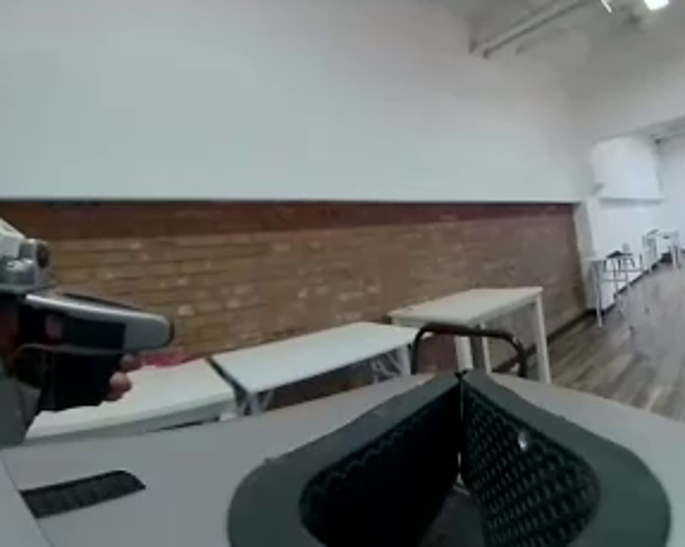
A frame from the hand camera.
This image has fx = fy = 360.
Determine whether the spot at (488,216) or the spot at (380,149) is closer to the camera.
The spot at (380,149).

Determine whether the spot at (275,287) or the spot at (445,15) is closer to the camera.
The spot at (275,287).

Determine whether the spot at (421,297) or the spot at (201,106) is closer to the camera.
The spot at (201,106).

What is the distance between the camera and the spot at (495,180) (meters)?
~2.55 m.

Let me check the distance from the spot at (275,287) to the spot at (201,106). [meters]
~0.90 m.

